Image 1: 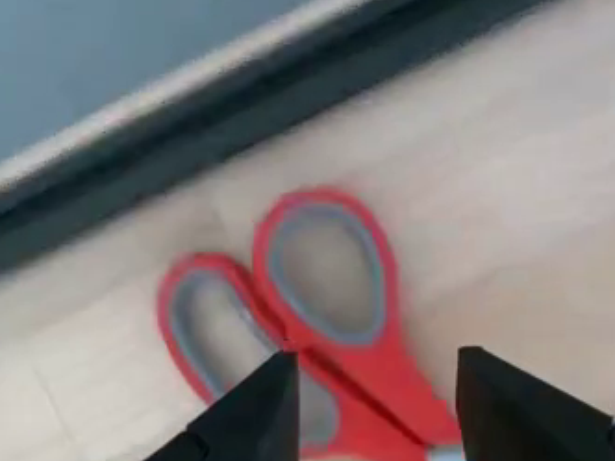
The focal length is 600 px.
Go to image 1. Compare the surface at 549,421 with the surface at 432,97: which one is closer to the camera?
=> surface at 549,421
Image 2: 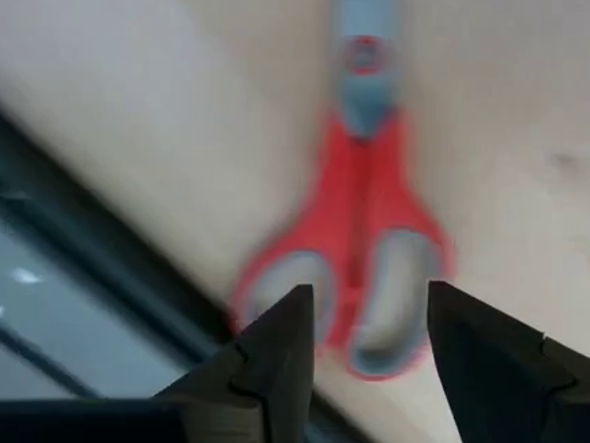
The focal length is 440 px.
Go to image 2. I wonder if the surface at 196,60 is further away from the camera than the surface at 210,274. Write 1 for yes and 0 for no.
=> 0
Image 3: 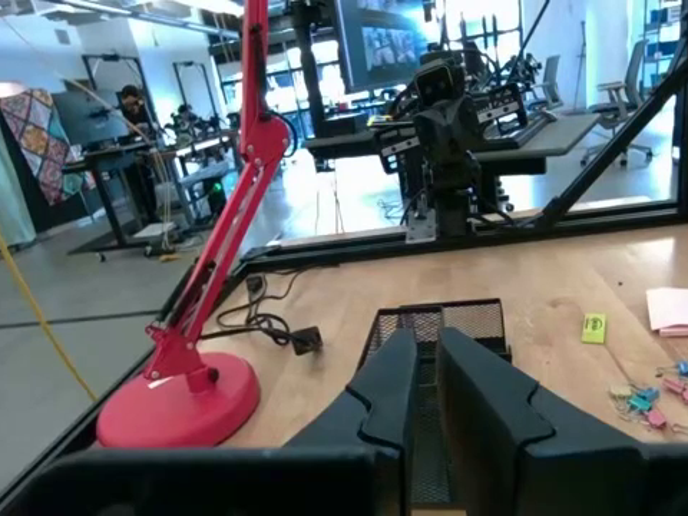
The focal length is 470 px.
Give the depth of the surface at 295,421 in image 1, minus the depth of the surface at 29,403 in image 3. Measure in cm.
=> -215.3
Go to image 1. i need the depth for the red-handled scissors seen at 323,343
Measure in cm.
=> 17.6
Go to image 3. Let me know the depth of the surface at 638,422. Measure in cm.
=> 33.6
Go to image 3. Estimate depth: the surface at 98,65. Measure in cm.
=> 473.4
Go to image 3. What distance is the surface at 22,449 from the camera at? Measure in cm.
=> 192.4
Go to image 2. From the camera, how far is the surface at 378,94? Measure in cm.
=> 12.6
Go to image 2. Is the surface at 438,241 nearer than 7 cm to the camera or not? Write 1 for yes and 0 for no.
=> 0
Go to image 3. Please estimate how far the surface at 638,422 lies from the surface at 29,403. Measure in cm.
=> 260.3
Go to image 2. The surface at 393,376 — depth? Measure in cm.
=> 17.1
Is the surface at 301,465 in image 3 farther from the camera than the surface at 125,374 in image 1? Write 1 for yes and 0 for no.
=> 0
